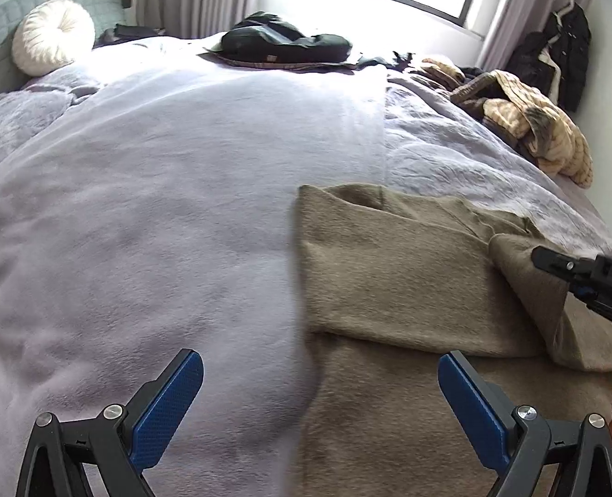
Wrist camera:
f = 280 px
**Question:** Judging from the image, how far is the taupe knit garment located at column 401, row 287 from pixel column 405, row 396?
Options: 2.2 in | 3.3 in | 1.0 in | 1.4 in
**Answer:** 3.3 in

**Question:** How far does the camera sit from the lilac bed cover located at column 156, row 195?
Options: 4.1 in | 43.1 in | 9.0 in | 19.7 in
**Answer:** 9.0 in

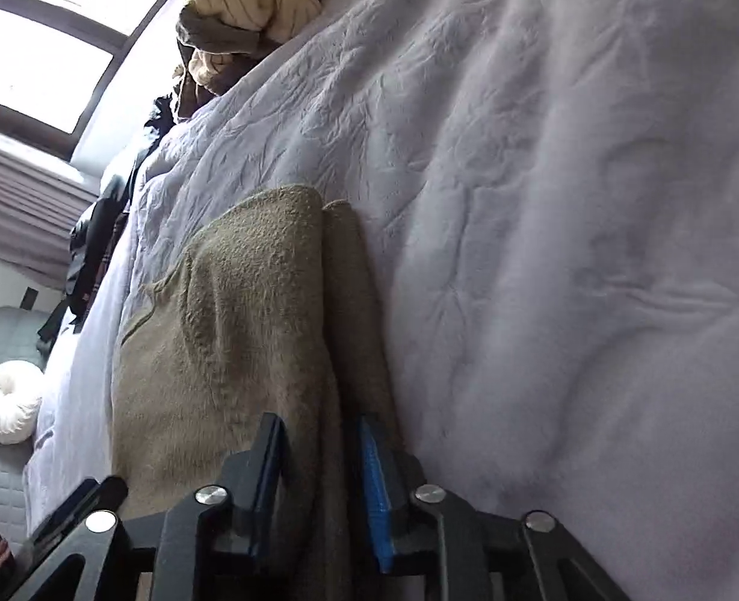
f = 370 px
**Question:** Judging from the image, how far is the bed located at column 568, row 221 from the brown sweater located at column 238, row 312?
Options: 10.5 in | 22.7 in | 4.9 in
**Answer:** 4.9 in

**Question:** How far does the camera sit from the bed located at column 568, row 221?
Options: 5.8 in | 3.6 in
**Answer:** 3.6 in

